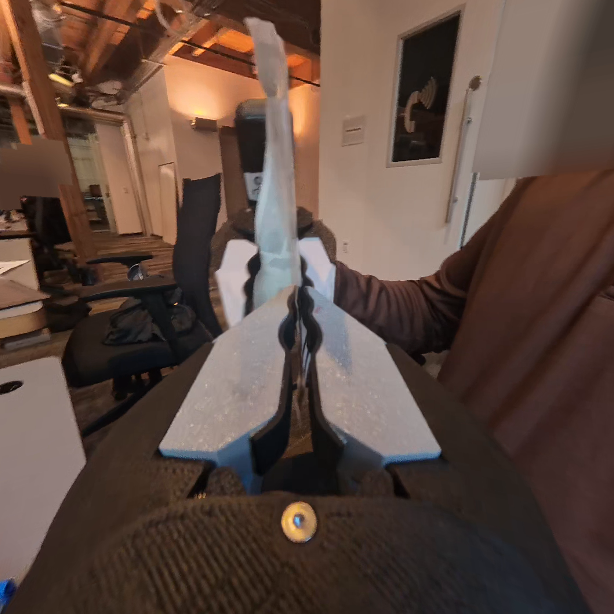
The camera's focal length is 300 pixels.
Question: I'd like to know the distance between pixel column 520, row 383 and pixel column 168, row 60.
A. 21.7 feet
B. 12.0 feet
Answer: A

Question: What is the depth separation between pixel column 520, row 383 and pixel column 168, row 60, the farther of the two?
A. 29.1 feet
B. 15.3 feet
Answer: B

Question: Pixel column 196, row 366 vs pixel column 467, row 56, which is nearer the lens?
A. pixel column 196, row 366
B. pixel column 467, row 56
Answer: A

Question: Distance, pixel column 396, row 263 to pixel column 467, row 56?
A. 18.7 feet
B. 9.1 feet
C. 4.4 feet
Answer: C

Question: Find out if pixel column 396, row 263 is farther than 4 feet from the camera
A. No
B. Yes
Answer: B

Question: is pixel column 330, row 188 behind pixel column 370, row 92 depth-wise
A. Yes
B. No
Answer: A

